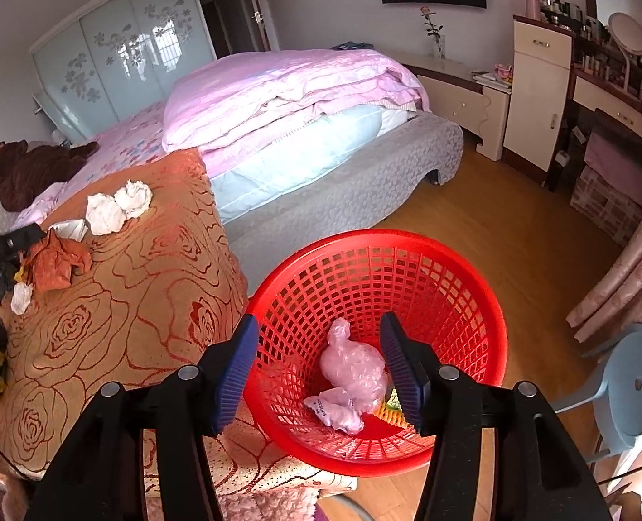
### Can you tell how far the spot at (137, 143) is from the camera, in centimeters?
The camera is 95.0 cm from the spot at (137, 143).

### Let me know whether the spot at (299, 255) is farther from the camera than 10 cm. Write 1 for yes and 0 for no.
1

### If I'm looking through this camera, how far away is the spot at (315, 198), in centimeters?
That's 79.5 cm.

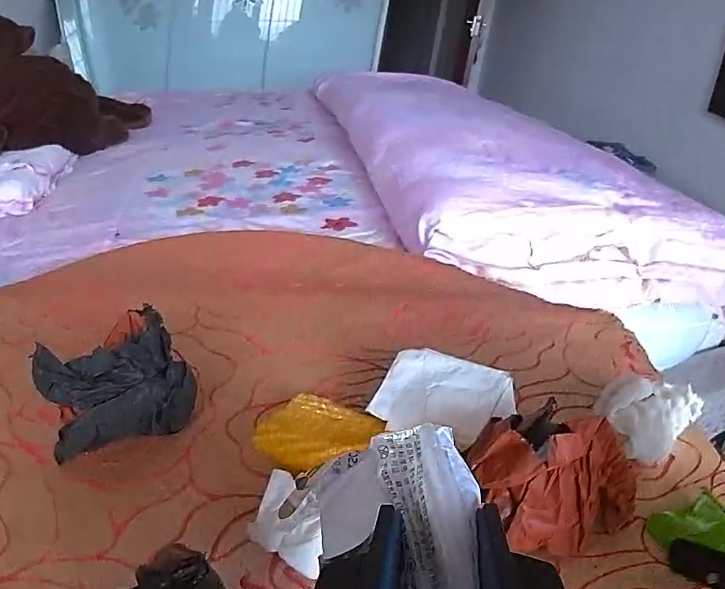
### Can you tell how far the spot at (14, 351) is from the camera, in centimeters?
The camera is 28.4 cm from the spot at (14, 351).

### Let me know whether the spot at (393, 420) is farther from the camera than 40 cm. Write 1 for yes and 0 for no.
0

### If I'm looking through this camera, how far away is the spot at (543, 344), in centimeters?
That's 35.7 cm.

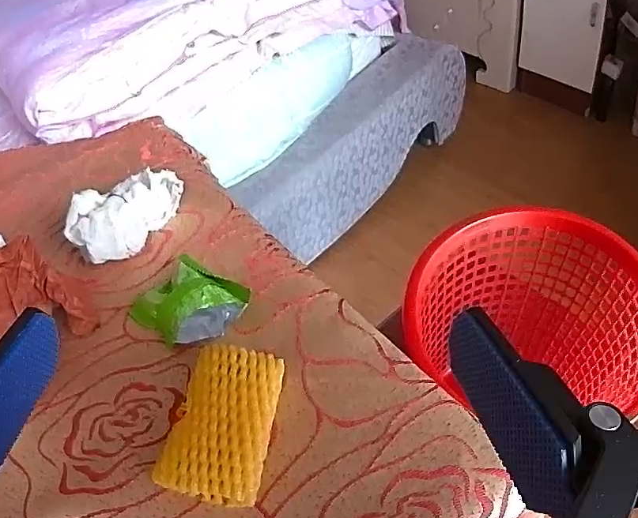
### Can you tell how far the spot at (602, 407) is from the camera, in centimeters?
The camera is 7.6 cm from the spot at (602, 407).

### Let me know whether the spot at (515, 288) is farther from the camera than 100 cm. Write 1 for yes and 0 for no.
0

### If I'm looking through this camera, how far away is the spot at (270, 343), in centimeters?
That's 26.1 cm.

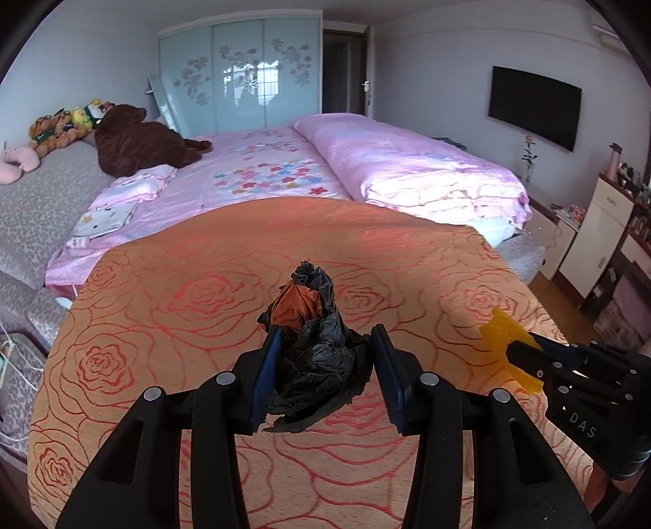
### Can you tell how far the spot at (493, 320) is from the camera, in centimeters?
The camera is 16.2 cm from the spot at (493, 320).

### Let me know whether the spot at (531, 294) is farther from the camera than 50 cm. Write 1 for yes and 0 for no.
0

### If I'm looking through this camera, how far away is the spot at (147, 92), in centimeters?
That's 176.1 cm.

